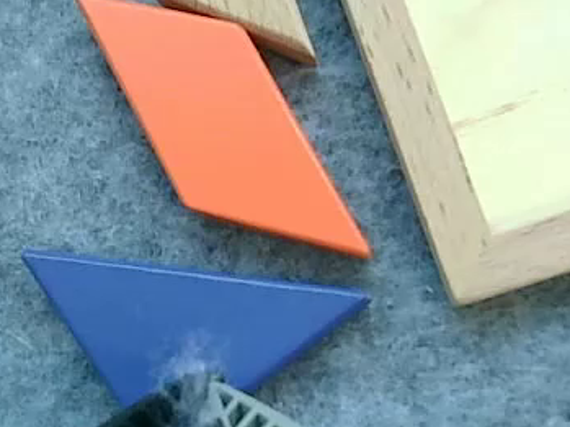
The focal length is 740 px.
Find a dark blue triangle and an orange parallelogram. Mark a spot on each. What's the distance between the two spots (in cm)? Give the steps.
Dark blue triangle: pixel (152, 324), depth ≈ 13.4 cm
Orange parallelogram: pixel (232, 146), depth ≈ 13.4 cm
Gap across the image ≈ 3.6 cm
Depth gap = 13.4 - 13.4 = 0.0 cm
Total distance = √(gap across the image² + depth gap²) = √(3.6² + 0.0²) = 3.6 cm
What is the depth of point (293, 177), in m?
0.132
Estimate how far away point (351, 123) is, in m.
0.140
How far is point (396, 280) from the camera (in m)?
0.135
